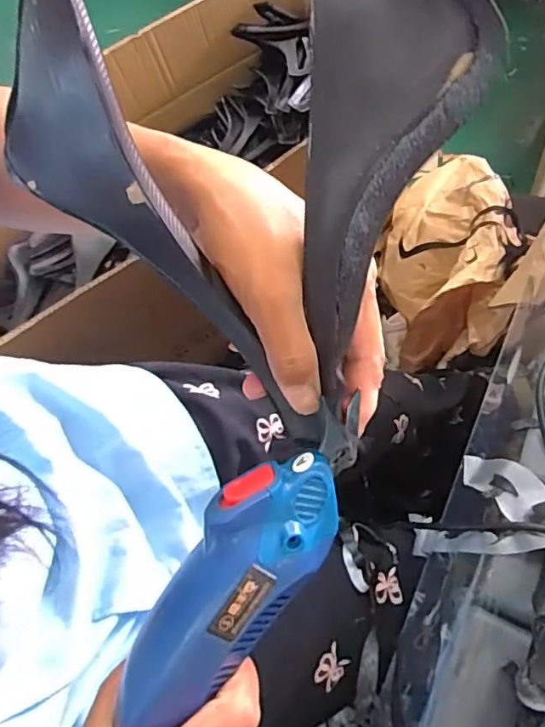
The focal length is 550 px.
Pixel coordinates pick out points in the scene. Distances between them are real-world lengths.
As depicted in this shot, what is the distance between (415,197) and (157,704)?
117.1 cm

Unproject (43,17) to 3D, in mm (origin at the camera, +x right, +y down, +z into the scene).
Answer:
(-89, -140, 209)

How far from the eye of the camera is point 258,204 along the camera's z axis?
8.63 inches

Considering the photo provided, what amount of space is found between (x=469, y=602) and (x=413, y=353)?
0.733 metres

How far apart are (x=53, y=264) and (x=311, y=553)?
0.842 meters

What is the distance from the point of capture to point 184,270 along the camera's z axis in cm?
23.1

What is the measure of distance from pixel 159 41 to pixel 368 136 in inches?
32.70

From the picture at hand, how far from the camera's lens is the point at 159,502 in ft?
1.598

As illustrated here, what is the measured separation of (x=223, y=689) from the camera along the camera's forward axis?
0.832 feet

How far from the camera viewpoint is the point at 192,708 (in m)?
0.252

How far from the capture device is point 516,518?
34.7 cm

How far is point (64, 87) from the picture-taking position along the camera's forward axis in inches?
8.48

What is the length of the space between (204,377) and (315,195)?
35.8cm

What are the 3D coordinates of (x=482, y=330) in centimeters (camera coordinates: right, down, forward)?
(39.3, -7.3, 96.6)

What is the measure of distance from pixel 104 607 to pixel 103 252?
0.628 m

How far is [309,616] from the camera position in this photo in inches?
19.61

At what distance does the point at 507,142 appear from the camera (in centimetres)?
155.6

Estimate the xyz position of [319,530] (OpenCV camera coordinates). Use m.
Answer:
(0.023, 0.064, 0.244)
